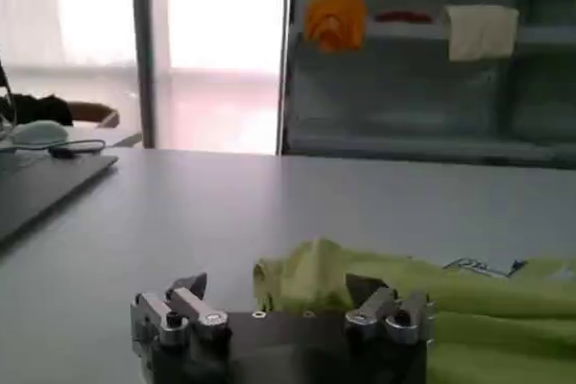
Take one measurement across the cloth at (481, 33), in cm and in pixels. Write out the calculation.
Real size: about 19.4 cm
Endpoints: (451, 33), (516, 33)
Size in the image = 516 - 451 = 65 px
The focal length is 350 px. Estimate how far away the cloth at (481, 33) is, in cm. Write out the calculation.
Distance from the camera = focal length * real size / size in the image = 350 * 19.4 / 65 = 104.5 cm
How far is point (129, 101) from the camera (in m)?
1.779
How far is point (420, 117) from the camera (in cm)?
147.6
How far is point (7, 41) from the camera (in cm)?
171.3
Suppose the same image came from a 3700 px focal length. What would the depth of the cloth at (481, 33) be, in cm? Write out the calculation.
Distance from the camera = focal length * real size / size in the image = 3700 * 19.4 / 65 = 1104.3 cm
